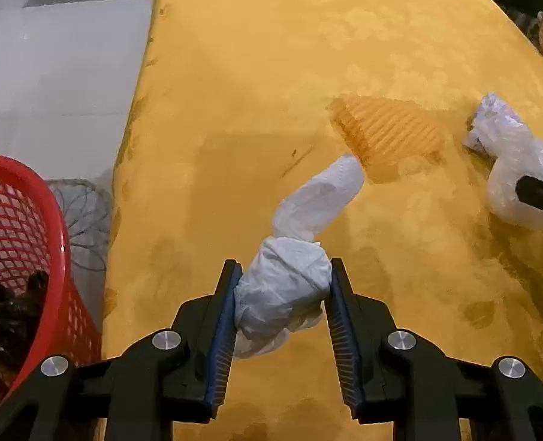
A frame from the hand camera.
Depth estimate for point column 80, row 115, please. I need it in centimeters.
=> 76
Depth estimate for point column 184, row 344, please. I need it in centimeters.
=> 8
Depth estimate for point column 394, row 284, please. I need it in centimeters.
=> 21
